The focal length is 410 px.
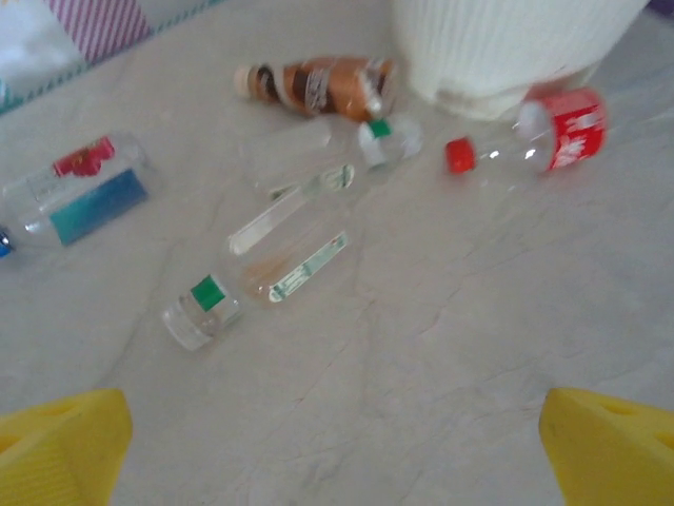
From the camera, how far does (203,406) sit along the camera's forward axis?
318 millimetres

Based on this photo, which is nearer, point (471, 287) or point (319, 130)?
point (471, 287)

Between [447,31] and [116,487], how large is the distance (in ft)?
1.45

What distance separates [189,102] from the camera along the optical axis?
0.45 m

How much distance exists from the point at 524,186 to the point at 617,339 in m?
0.15

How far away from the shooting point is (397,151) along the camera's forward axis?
37.1 cm

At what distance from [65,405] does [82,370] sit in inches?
11.83

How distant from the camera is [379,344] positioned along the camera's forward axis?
0.33 meters

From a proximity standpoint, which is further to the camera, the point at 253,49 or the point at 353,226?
the point at 253,49

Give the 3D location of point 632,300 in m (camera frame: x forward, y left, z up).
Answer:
(0.336, -0.248, -0.038)

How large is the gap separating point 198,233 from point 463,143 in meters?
0.25

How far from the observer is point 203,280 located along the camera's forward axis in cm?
31.4

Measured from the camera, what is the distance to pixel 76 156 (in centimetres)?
35.2

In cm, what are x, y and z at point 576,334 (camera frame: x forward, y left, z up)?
(32.7, -19.6, -6.4)

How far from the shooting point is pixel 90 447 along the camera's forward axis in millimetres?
80

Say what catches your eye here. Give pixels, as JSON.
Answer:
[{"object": "clear bottle", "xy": [296, 269]}]

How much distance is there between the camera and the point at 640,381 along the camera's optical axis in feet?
1.02

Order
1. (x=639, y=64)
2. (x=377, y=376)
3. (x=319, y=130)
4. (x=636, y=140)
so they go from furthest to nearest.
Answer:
1. (x=639, y=64)
2. (x=636, y=140)
3. (x=319, y=130)
4. (x=377, y=376)
